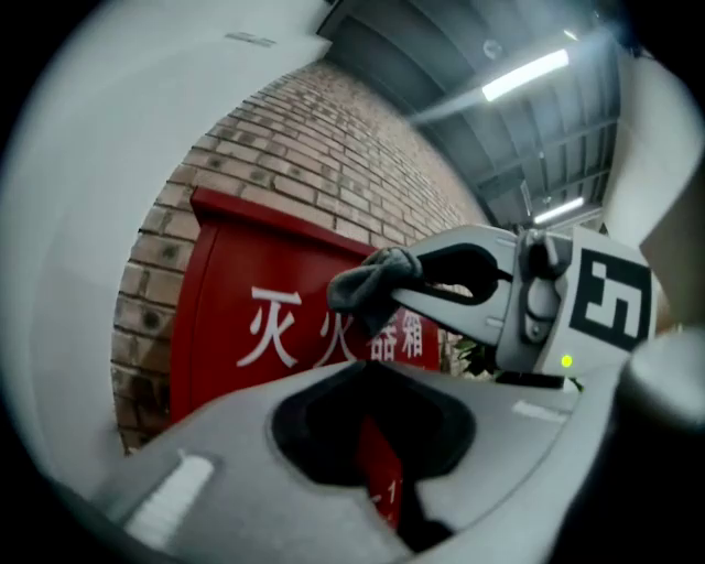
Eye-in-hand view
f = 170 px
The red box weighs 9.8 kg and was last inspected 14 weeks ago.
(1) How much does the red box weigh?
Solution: 9.8 kg
(2) is pixel 360,259 behind the brick wall at 329,144 depth-wise
True or false?
Solution: false
(3) Check: pixel 237,235 nearer than 2.5 in to camera? True or false?
Solution: false
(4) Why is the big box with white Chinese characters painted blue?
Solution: It isn't blue; it's red.
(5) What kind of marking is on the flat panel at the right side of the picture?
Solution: It has a blocky black-and-white square pattern, like a fiducial marker.
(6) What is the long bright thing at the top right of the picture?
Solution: A ceiling light
